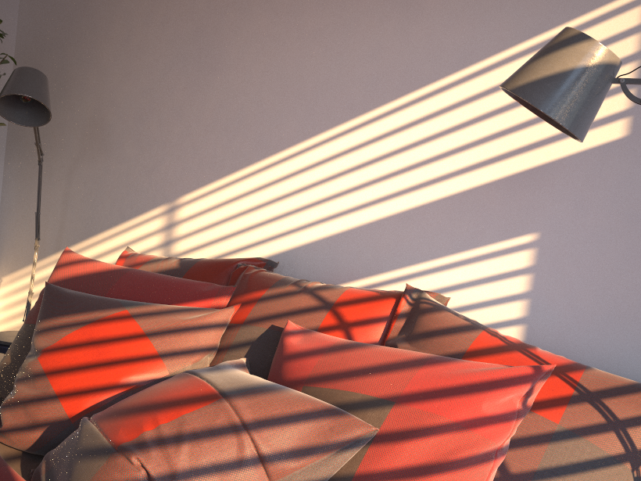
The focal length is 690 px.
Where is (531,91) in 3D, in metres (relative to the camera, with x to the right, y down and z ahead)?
(0.39, -0.28, 1.29)

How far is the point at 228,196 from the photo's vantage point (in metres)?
2.69

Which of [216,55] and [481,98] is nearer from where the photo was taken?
[481,98]

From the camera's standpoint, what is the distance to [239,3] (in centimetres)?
270

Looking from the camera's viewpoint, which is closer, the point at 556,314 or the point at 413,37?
the point at 556,314

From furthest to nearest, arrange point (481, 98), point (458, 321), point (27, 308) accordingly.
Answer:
point (27, 308)
point (481, 98)
point (458, 321)

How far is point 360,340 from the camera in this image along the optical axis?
1.88m

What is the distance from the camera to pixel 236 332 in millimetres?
2037

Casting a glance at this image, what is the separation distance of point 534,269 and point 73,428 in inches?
50.5

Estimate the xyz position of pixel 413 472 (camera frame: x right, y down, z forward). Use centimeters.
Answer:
(18, 44, 130)

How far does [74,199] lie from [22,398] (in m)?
1.75

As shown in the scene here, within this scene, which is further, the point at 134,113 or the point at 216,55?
the point at 134,113

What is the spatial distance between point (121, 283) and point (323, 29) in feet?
3.64

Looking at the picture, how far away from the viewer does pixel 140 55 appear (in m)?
3.09

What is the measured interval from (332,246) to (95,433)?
1.14 m

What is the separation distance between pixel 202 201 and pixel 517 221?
1330 mm

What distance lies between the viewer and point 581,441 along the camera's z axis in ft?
4.82

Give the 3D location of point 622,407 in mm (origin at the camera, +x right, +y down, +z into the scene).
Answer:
(662, 367, 1522)

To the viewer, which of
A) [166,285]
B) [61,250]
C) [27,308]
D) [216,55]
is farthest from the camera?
[61,250]

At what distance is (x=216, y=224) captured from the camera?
8.93 feet

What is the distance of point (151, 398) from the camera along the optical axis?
1.46 metres

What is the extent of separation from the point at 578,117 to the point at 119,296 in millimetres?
1487

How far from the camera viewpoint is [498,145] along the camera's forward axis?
1.99m
